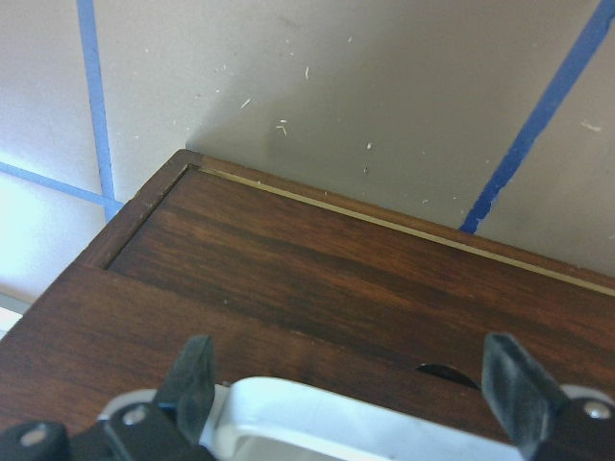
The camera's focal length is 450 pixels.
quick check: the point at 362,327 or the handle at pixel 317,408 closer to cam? The handle at pixel 317,408
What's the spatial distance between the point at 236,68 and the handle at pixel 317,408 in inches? 6.9 inches
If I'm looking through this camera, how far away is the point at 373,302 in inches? 8.5 inches
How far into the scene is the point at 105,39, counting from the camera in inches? 9.7 inches
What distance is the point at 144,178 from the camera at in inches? 12.1 inches
